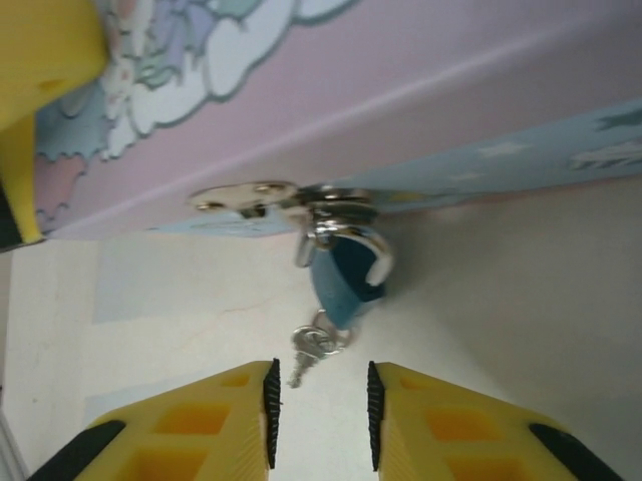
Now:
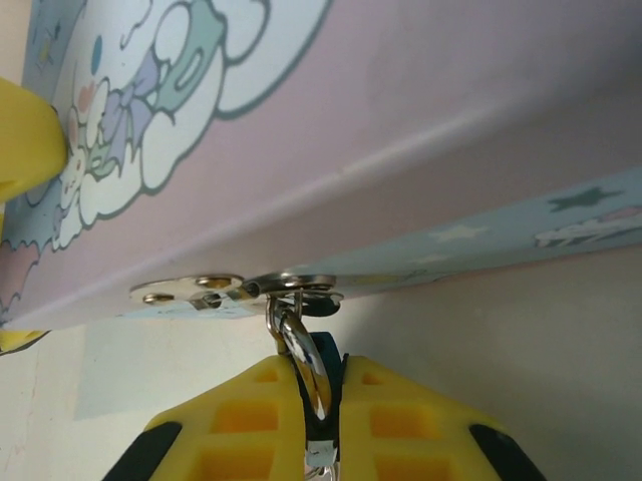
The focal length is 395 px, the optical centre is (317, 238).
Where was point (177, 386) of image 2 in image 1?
[199, 296]
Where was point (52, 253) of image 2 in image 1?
[102, 162]
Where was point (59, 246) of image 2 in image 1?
[110, 155]
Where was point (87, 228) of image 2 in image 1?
[144, 137]
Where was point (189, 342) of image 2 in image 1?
[211, 255]
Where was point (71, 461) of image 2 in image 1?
[99, 357]
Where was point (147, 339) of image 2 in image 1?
[168, 251]
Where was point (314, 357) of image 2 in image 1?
moved
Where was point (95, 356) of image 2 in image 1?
[115, 265]
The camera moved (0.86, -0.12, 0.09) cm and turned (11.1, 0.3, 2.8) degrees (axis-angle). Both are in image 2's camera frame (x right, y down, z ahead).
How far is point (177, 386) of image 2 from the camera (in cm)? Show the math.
Match in image 1: (199, 296)
Lens distortion: small
With the camera's turn undone = (199, 296) rotated by (-11.1, -0.3, -2.8) degrees = (196, 384)
Parallax in x = 196 - 177 = 19 px
Pixels from centre = 196 - 317 = -121 px
Depth = (focal length × move right - pixels from centre × move ahead) / parallax = (395 × 0.86 - (-121) × 0.09) / 19 = (339.7 - (-10.89)) / 19 = 350.59 / 19 = 18.5 cm
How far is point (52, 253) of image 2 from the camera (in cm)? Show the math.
Match in image 1: (102, 162)
Lens distortion: small
With the camera's turn undone = (102, 162) rotated by (-11.1, -0.3, -2.8) degrees = (101, 250)
Parallax in x = 101 - 52 = 49 px
Pixels from centre = 101 - 317 = -216 px
Depth = (focal length × move right - pixels from centre × move ahead) / parallax = (395 × 0.86 - (-216) × 0.09) / 49 = (339.7 - (-19.44)) / 49 = 359.14 / 49 = 7.3 cm
